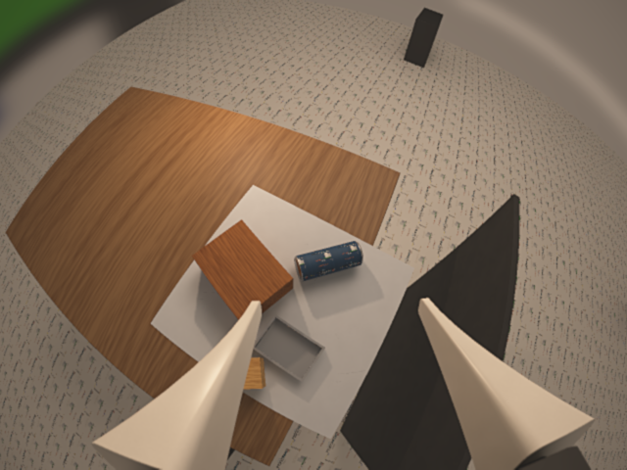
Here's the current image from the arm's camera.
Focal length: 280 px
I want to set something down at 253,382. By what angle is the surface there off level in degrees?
0°.

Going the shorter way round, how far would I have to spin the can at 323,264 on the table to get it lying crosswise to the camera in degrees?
17°.

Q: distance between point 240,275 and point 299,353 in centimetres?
18.5 centimeters.

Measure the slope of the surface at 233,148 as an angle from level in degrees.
0°.

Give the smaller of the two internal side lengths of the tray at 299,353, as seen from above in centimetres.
7.0 centimeters.

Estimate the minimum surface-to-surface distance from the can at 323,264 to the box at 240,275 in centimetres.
1.6 centimeters.

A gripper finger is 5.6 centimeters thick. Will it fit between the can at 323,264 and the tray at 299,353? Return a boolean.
True

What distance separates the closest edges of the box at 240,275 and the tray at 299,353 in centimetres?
2.1 centimeters.

